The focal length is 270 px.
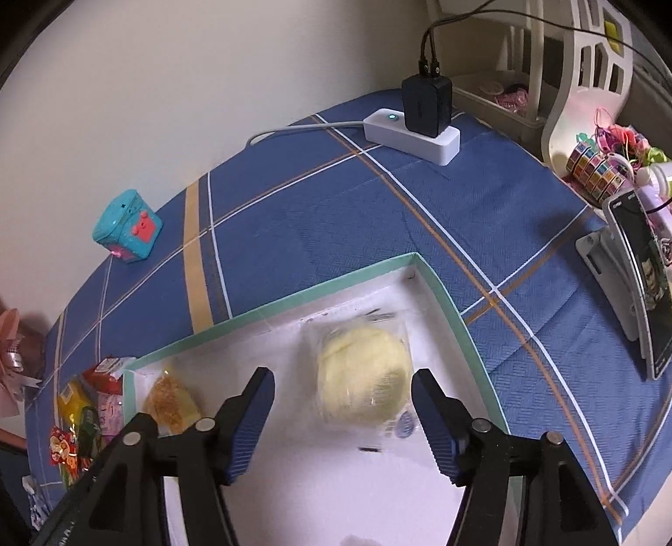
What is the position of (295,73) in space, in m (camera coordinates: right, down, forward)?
(-0.064, -0.321, 0.339)

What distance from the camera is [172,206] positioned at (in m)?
0.371

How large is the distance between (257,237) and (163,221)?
0.702 feet

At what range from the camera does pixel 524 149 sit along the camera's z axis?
0.258m

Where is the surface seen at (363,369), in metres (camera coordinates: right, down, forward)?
(0.014, 0.050, 0.133)

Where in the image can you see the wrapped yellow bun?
(364, 378)

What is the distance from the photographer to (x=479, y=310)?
0.579ft

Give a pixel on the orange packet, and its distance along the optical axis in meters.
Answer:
(172,402), 0.158 meters

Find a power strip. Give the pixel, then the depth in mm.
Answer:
(411, 137), 266 mm

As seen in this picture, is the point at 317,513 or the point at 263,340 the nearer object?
the point at 317,513

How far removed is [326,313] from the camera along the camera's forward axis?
20.2 cm

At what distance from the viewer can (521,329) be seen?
0.160m

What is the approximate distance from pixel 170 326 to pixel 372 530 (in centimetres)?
26.0

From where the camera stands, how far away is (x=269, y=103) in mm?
359

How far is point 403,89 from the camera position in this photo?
0.726 ft

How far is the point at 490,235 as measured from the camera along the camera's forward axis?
0.206 metres

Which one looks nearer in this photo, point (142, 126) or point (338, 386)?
point (338, 386)

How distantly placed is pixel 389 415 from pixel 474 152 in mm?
298

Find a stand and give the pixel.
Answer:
(641, 282)

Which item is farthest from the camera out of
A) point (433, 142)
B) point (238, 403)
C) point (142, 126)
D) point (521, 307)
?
point (142, 126)

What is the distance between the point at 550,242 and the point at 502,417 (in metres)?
0.170
